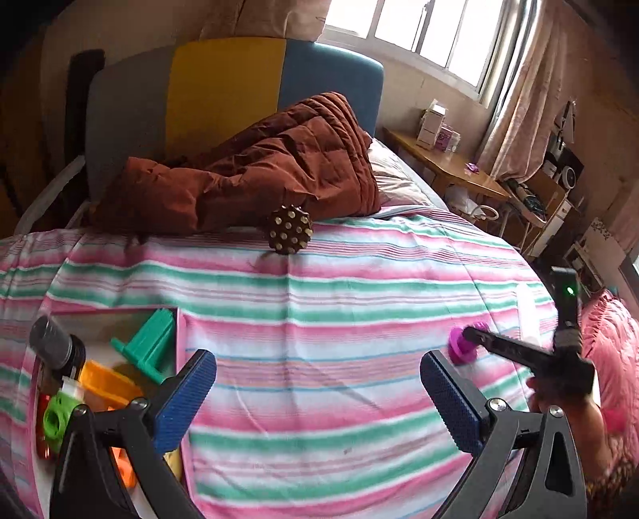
[INFO] viewer distance to the spot at (490, 272): 16.4in
[INFO] measured depth of the spot at (485, 198): 35.0in
[INFO] estimated depth of the spot at (405, 470): 6.6in
[INFO] the spot at (279, 377) z-depth: 8.5in
[INFO] the spot at (195, 335) observed depth: 8.5in
[INFO] d(the spot at (279, 377), the spot at (195, 335)): 3.6in
